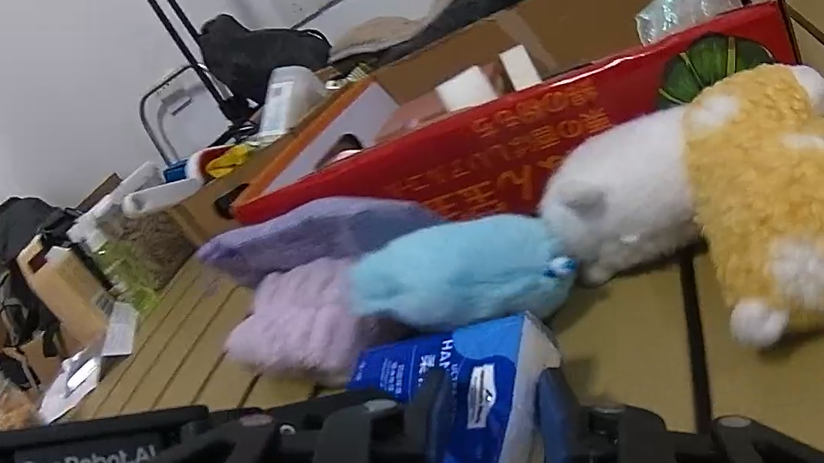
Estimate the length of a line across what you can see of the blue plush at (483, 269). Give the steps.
Physical span ≈ 8.4 cm
Endpoints: (351, 285), (572, 260)
Apparent span = √((572 - 351)² + (285 - 260)²) = 222 px
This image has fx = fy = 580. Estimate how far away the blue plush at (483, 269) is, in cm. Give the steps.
Depth = focal length × physical span / apparent span = 580 × 8.4 / 222 = 21.9 cm
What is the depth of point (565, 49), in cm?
44.9
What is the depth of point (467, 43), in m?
0.465
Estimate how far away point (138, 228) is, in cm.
57.1
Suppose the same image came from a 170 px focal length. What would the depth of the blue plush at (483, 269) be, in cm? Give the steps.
Depth = focal length × physical span / apparent span = 170 × 8.4 / 222 = 6.4 cm
